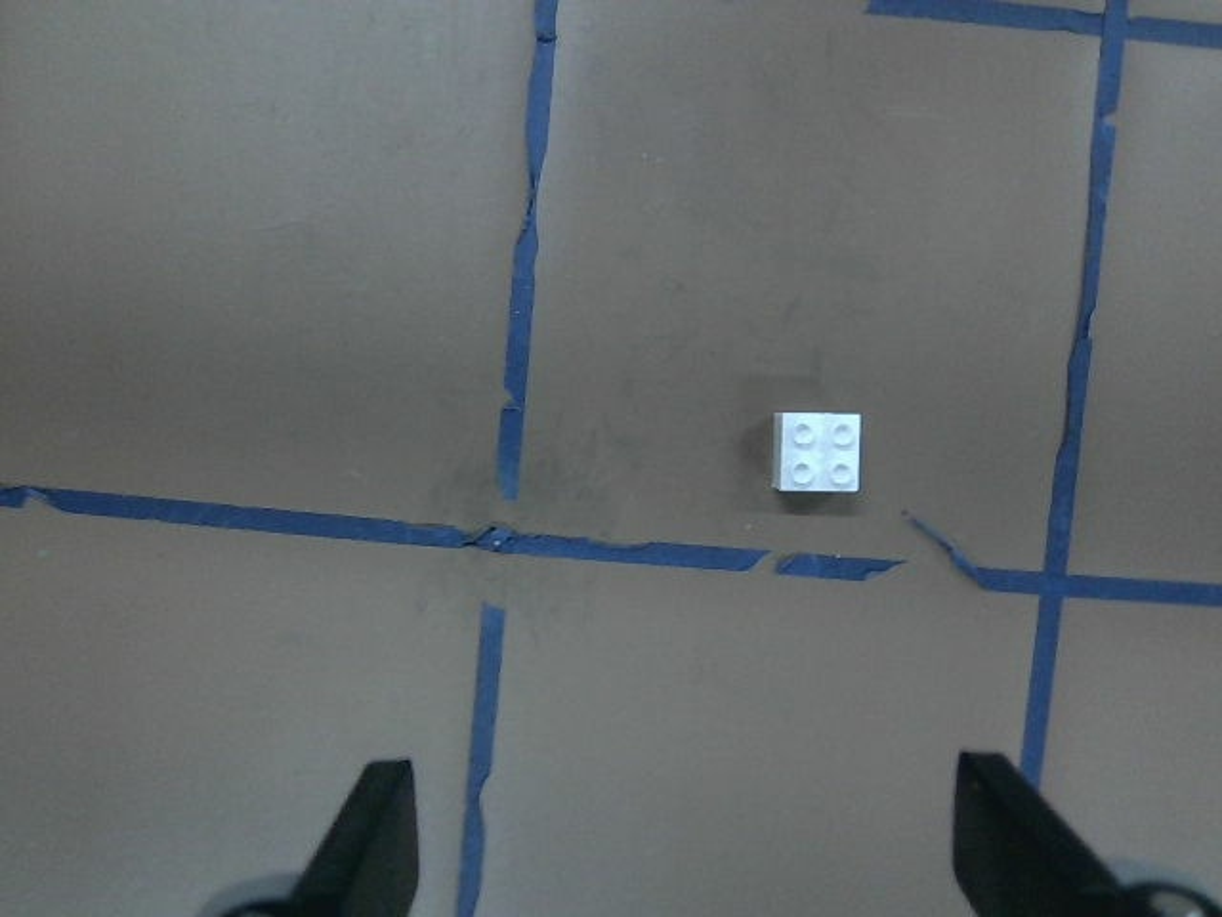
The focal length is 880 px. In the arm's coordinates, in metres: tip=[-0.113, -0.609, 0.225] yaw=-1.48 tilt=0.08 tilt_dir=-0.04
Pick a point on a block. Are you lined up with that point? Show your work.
Block: at (816, 447)
Going straight down, the gripper lands at: (640, 588)
Error right in the picture: about 0.072 m
Error up in the picture: about 0.059 m
Picture right, in the arm's axes = (cos(yaw), sin(yaw)) = (cos(-1.48), sin(-1.48)) = (0.091, -0.996)
Picture up, in the arm's axes = (-sin(yaw), cos(yaw)) = (0.996, 0.091)
Move = error right * picture right + error up * picture up = 0.072 * (0.091, -0.996) + 0.059 * (0.996, 0.091) = (0.065, -0.066) m
Target = tip + move = (-0.113, -0.609) + (0.065, -0.066) = (-0.048, -0.675) m
Distance to move = sqrt(0.065^2 + (-0.066)^2) = 0.093 m
Lined up (within 0.02 m)? 0.093 >= 0.02, so no
